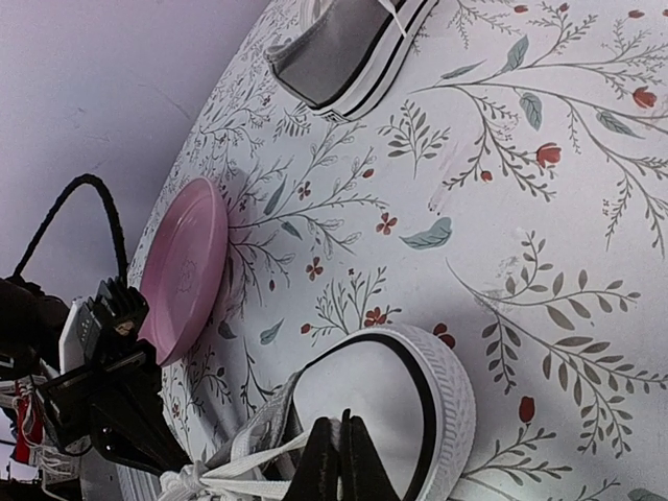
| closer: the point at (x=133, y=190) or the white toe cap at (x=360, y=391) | the white toe cap at (x=360, y=391) |
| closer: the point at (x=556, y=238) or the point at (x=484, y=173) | the point at (x=556, y=238) |
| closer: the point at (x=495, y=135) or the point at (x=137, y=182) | the point at (x=495, y=135) |
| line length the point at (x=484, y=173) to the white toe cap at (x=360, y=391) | 107 millimetres |
